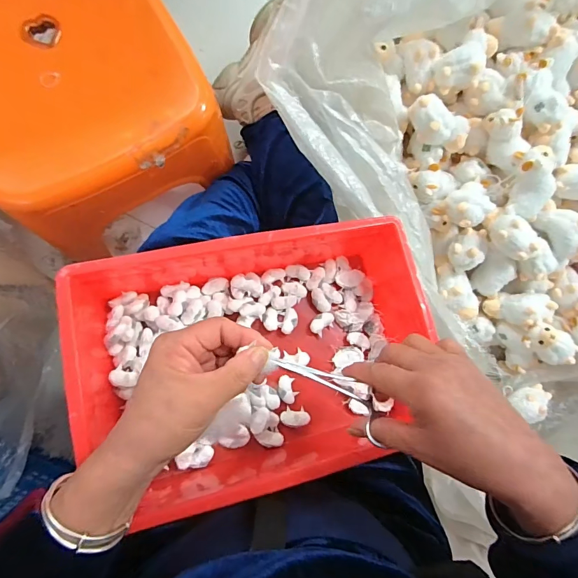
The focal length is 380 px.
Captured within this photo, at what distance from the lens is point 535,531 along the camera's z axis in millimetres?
254

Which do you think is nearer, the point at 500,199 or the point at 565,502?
the point at 565,502

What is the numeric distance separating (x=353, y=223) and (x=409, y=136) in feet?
1.523

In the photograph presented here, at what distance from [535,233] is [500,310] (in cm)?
16.6

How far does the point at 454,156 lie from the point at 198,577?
836 mm

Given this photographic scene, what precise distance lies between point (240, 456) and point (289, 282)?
0.212 meters

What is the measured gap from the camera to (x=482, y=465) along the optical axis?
0.243 metres

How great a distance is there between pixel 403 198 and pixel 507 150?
25.5 centimetres

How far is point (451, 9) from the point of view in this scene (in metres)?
0.575

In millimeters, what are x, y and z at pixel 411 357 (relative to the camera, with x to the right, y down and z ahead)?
(96, 53, 294)

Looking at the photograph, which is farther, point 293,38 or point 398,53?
point 398,53

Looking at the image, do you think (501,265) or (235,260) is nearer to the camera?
(235,260)

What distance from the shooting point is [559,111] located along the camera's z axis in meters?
0.657

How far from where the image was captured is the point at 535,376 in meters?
0.784

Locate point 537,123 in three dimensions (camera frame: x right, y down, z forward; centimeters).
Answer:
(45.2, -30.1, 68.3)

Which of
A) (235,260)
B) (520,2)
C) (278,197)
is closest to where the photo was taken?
(235,260)

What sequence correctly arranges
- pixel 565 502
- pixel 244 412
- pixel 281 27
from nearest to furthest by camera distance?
pixel 565 502, pixel 244 412, pixel 281 27

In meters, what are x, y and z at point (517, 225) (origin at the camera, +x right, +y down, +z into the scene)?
(0.414, -0.115, 0.682)

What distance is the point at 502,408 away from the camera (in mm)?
259

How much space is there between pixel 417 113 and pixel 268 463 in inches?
25.42

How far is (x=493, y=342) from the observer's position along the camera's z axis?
2.754 ft

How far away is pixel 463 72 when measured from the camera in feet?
2.242

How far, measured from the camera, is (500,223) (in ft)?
2.310
